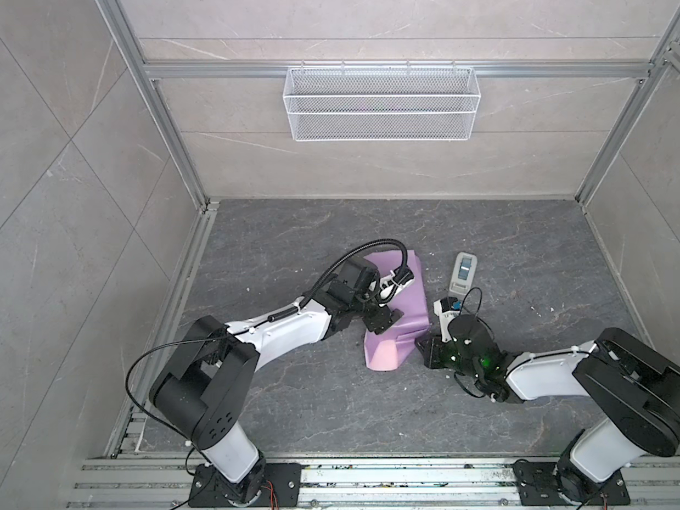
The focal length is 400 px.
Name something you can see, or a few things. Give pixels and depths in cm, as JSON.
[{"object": "white wire mesh basket", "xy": [442, 106], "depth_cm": 90.3}, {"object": "aluminium base rail", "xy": [341, 497], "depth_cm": 74.1}]
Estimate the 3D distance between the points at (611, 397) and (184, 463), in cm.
73.2
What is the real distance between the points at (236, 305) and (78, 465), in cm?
41.7
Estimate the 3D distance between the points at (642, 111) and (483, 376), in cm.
79.3
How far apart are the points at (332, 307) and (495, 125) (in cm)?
69.2
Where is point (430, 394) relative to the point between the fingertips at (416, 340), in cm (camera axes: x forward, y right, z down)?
-5.6, 2.4, 10.2
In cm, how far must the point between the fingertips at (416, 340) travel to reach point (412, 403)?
13.4
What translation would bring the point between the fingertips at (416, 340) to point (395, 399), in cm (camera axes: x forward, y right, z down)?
-6.1, -5.2, 10.9
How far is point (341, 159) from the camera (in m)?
1.158
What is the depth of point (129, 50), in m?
0.877
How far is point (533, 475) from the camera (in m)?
0.754
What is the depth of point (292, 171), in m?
1.183
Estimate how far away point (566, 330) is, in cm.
95.8
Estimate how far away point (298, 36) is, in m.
0.890
